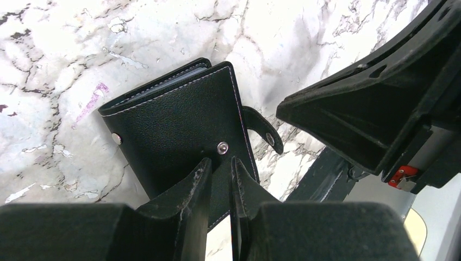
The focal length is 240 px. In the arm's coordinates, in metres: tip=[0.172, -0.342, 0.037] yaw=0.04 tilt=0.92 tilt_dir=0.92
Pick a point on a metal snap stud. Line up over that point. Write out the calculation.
Metal snap stud: at (223, 146)
Going straight down, the gripper lands at: (199, 154)
Error right in the image ≈ 0.005 m
Error up in the image ≈ 0.009 m
Image right, in the arm's axes = (cos(yaw), sin(yaw)) = (cos(0.04), sin(0.04)) = (0.999, 0.040)
Image up, in the arm's axes = (-sin(yaw), cos(yaw)) = (-0.040, 0.999)
Move = error right × image right + error up × image up = 0.005 × (0.999, 0.040) + 0.009 × (-0.040, 0.999) = (0.005, 0.009) m
Target = tip + move = (0.172, -0.342) + (0.005, 0.009) = (0.177, -0.333) m
Distance to move = √(0.005² + 0.009²) = 0.010 m
Lined up before moving (within 0.02 m)? 0.010 < 0.02, so yes
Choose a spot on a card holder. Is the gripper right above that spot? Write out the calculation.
Card holder: at (178, 122)
Going straight down, the gripper lands at: (199, 154)
Error right in the image ≈ -0.025 m
Error up in the image ≈ 0.028 m
Image right, in the arm's axes = (cos(yaw), sin(yaw)) = (cos(0.04), sin(0.04)) = (0.999, 0.040)
Image up, in the arm's axes = (-sin(yaw), cos(yaw)) = (-0.040, 0.999)
Move = error right × image right + error up × image up = -0.025 × (0.999, 0.040) + 0.028 × (-0.040, 0.999) = (-0.026, 0.027) m
Target = tip + move = (0.172, -0.342) + (-0.026, 0.027) = (0.146, -0.315) m
Distance to move = √((-0.026)² + 0.027²) = 0.037 m
Lined up (within 0.02 m)? 0.037 ≥ 0.02, so no
